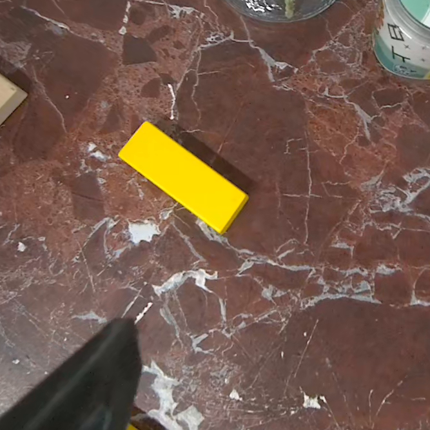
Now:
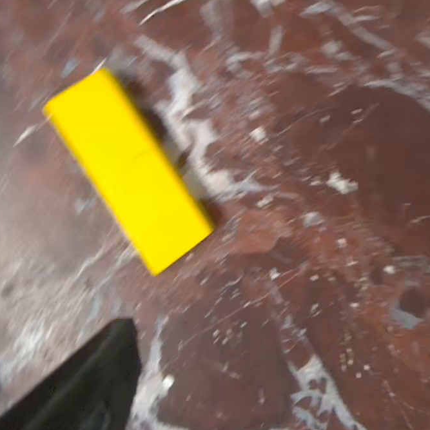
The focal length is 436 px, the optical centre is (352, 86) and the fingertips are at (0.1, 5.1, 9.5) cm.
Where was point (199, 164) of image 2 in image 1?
out of view
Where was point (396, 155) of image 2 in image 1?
[348, 354]
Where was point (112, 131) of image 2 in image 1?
out of view
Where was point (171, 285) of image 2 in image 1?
out of view
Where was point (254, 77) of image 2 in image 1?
[216, 348]
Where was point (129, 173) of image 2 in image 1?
out of view
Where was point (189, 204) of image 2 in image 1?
out of view
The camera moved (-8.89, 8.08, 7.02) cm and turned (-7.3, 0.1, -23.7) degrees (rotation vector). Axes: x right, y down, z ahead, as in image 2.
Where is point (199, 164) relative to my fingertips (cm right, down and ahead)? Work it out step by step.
Same point in image 1: out of view, so can't triangulate
Depth ~ 22.6 cm
Right of the camera ~ -7.9 cm
Down from the camera ~ 3.7 cm
Offset = (right, down, depth) - fingertips = (-7.9, 3.7, 22.6) - (0.1, 5.1, 9.5) = (-8.0, -1.4, 13.1) cm
Would closing now pinch that exact spot? no
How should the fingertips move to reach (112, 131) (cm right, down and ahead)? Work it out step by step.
Same point in image 1: out of view, so can't triangulate
Depth ~ 20.6 cm
Right of the camera = (x - centre x) * depth / focal length = (112 - 352) * 20.6 / 436 = -11.3 cm
Down from the camera = (y - centre y) * depth / focal length = (131 - 86) * 20.6 / 436 = 2.1 cm
Offset = (right, down, depth) - fingertips = (-11.3, 2.1, 20.6) - (0.1, 5.1, 9.5) = (-11.4, -3.0, 11.1) cm
Would closing now pinch that exact spot? no
